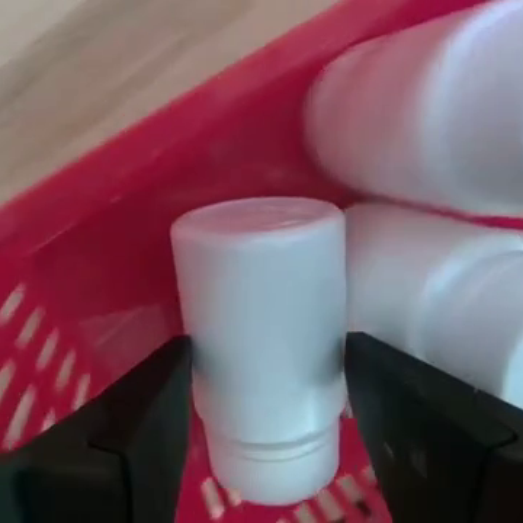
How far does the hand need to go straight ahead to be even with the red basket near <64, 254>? 2.2 cm
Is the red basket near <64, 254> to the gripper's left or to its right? left
